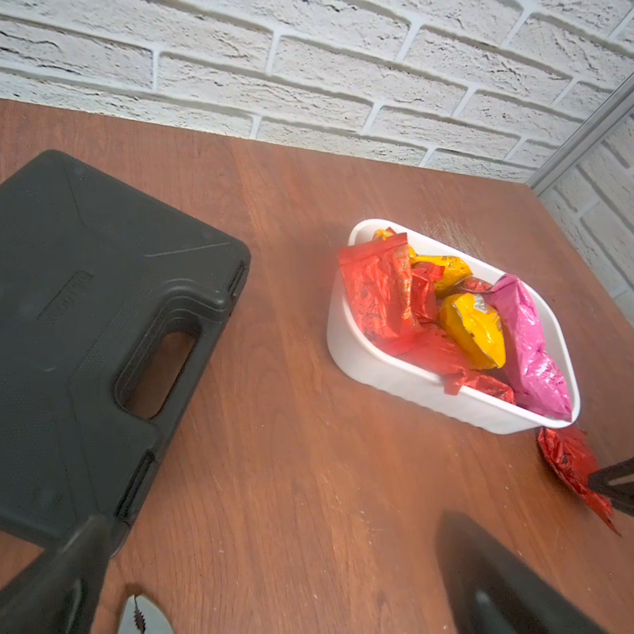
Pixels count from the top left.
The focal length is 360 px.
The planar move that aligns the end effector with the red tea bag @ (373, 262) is 7.9 cm right and 0.2 cm up.
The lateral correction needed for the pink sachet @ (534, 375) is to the right.
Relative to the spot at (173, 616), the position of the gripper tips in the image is higher.
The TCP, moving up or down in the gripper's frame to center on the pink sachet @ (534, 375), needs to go 7.8 cm down.
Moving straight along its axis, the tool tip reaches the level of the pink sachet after 18.3 cm.
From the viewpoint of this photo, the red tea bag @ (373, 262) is 28.6 cm away.
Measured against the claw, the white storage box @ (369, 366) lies right.
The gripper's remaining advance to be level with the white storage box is 19.6 cm.
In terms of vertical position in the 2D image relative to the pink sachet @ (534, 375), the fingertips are further down.
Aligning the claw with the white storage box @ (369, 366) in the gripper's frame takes 8.1 cm right and 7.9 cm down.
